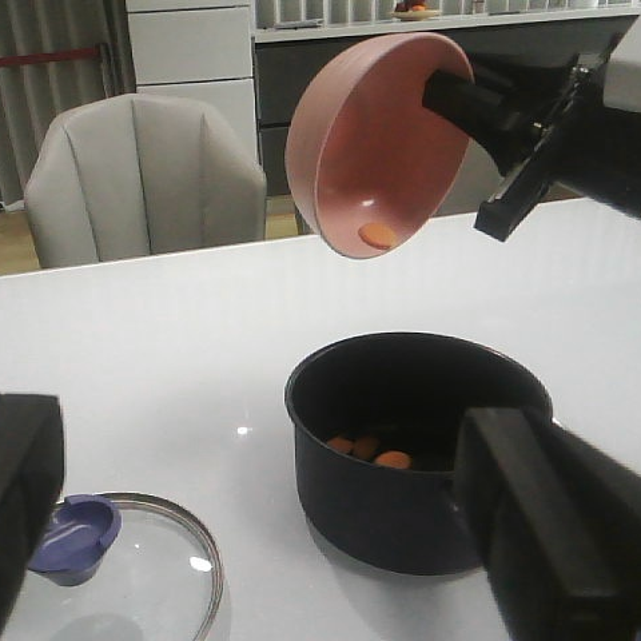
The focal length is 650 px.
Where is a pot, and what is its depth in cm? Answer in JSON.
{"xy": [370, 508], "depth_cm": 38.8}
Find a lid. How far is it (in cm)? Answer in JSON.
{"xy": [144, 588], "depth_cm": 41.4}
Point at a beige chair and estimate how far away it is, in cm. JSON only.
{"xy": [136, 175], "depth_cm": 142.0}
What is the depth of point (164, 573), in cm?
42.3
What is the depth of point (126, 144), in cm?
140.6
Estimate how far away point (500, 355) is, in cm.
46.5
